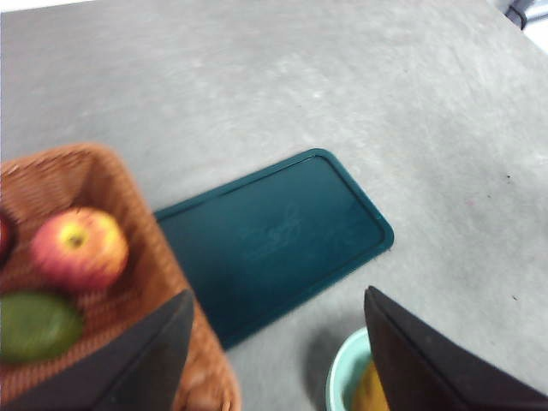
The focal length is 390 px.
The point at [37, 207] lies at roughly 37.3cm from the camera.
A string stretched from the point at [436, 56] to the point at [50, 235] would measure 67.6cm.
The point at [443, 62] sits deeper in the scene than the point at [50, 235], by 39.4cm.
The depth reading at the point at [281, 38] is 63.0cm.
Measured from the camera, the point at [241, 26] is 62.1cm away.
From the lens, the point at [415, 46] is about 70.8cm away.
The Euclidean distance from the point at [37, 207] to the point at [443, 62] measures 67.2cm.
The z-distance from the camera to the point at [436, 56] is 70.6cm.
